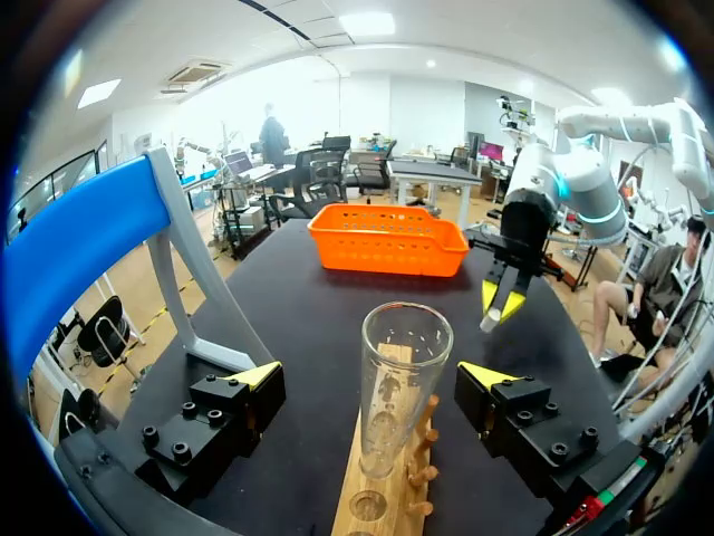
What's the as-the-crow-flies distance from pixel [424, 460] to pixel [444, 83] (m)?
5.602 m.
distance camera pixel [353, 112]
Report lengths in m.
4.030 m.
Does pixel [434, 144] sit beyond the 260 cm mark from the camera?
Yes.
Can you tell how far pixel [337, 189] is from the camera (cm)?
182.4 cm.
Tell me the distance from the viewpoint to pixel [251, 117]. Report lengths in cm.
413.9 cm.
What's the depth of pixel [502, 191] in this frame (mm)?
3820 mm.
